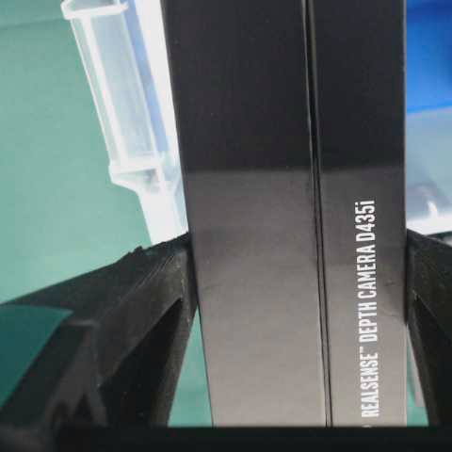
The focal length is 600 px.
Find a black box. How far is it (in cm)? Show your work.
Position in the image: (287, 85)
Opposite edges: (188, 213), (403, 212)
Apparent size = sqrt((403 - 188)^2 + (213 - 212)^2) = 215 px
Real size ≈ 5.3 cm
Distance = focal length * real size / apparent size = 600 * 5.3 / 215 = 14.8 cm
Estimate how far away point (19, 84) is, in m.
0.410
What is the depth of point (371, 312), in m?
0.154
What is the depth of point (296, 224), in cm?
14.8
